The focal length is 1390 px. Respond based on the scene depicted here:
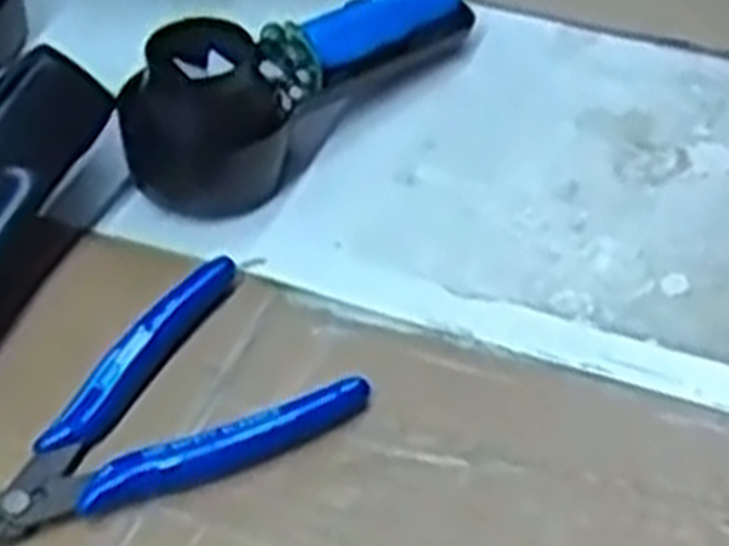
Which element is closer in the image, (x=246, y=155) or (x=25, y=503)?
(x=25, y=503)

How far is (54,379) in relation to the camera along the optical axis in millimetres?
453

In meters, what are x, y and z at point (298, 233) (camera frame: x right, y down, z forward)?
(-0.023, -0.014, 0.495)

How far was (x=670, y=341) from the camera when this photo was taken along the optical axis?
0.445m

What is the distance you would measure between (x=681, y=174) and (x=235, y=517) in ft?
0.673

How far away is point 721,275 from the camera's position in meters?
0.462

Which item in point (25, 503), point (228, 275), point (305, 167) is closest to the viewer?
point (25, 503)

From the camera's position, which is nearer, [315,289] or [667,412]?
[667,412]

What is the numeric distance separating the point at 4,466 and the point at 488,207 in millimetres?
188

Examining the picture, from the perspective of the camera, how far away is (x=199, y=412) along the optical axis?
1.450 feet

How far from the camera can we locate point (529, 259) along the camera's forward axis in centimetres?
47.6

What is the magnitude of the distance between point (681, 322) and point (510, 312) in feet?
0.183

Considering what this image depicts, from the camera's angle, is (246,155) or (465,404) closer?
(465,404)

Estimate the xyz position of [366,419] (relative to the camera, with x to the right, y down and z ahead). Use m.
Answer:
(0.001, 0.046, 0.431)

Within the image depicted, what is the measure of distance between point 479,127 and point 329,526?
0.601 ft

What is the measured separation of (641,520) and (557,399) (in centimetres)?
5.1

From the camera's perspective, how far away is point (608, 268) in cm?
46.9

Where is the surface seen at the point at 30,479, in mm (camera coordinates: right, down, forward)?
(-100, 62, 418)

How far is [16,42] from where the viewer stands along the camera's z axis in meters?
0.570

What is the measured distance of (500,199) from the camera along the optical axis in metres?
0.500

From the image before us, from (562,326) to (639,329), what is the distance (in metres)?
0.025

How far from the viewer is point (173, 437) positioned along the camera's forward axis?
43.4cm

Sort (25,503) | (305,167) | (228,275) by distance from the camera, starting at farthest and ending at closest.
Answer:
(305,167) → (228,275) → (25,503)
